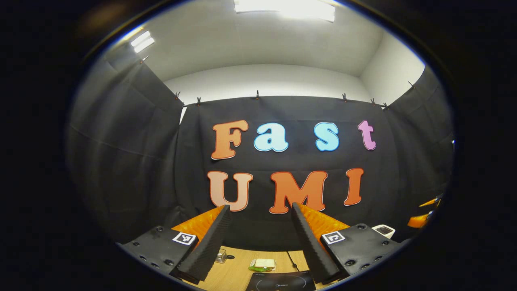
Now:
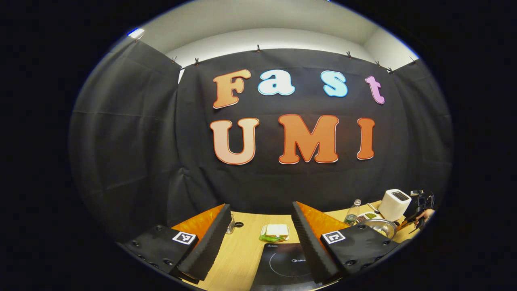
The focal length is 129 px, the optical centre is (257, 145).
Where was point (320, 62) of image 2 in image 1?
[315, 112]
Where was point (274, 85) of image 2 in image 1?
[269, 140]
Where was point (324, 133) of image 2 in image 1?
[313, 188]
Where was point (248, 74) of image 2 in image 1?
[245, 126]
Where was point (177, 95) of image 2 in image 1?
[178, 136]
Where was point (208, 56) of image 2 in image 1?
[210, 96]
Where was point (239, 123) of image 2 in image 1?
[234, 176]
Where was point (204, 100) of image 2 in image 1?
[203, 146]
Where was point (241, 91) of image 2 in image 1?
[238, 145]
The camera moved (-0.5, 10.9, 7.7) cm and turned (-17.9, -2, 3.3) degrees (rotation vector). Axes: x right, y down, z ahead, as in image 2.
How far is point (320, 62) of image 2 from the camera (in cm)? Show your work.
Match in image 1: (315, 112)
Lens distortion: too large to triangulate
Depth ~ 61.3 cm
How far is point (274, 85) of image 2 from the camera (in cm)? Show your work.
Match in image 1: (269, 140)
Lens distortion: too large to triangulate
Depth ~ 66.4 cm
